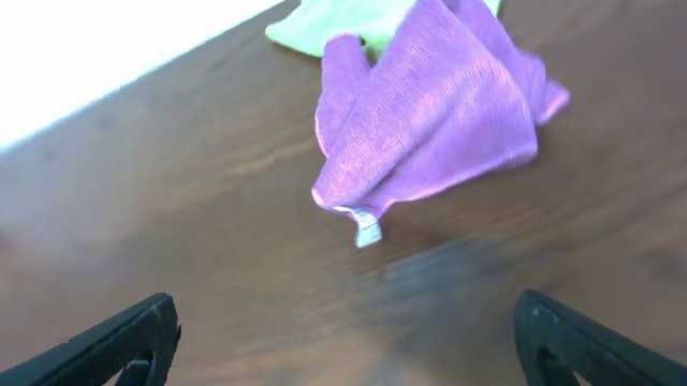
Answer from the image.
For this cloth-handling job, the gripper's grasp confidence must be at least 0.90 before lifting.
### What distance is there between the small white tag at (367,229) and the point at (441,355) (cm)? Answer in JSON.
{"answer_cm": 8.6}

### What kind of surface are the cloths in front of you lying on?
A brown, wood-like surface

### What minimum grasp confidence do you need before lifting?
You need a grasp confidence of at least 0.90 before lifting.

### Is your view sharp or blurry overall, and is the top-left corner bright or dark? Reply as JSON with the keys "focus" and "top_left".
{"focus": "blurry", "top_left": "bright"}

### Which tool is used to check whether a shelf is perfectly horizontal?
A spirit level

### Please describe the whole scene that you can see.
A crumpled purple cloth with a small pale tag lies on a brown, wood-like surface, with a pale green cloth partly visible behind it. Two dark gripper fingers reach in from the lower left and lower right corners. The top-left corner is bright white, and the picture is rather blurry.

